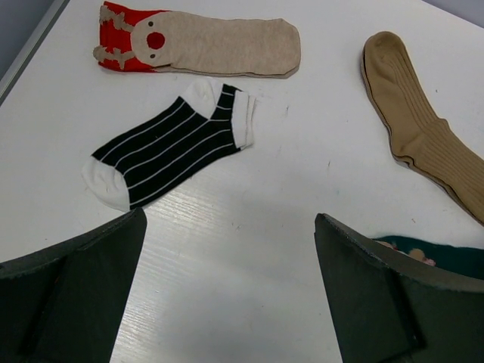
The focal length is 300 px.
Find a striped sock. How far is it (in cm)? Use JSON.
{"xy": [171, 148], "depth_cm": 32.9}
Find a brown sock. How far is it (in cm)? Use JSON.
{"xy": [423, 135], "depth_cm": 38.2}
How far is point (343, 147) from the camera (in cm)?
37.1
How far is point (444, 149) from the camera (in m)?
0.382
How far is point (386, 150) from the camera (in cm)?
38.0
